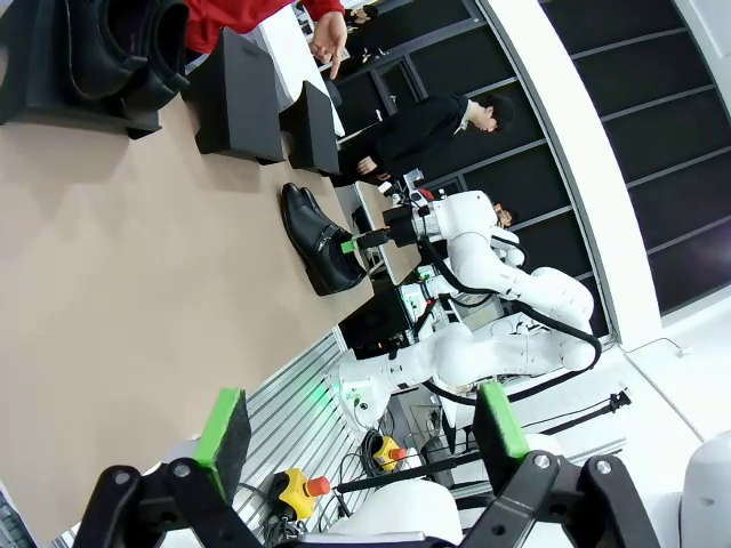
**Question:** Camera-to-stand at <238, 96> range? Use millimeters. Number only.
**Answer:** 675

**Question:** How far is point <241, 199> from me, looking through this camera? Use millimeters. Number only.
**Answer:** 755

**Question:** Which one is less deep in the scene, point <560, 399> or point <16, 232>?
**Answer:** point <16, 232>

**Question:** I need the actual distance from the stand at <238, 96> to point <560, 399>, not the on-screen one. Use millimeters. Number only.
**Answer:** 4232

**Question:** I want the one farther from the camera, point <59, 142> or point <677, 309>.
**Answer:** point <677, 309>

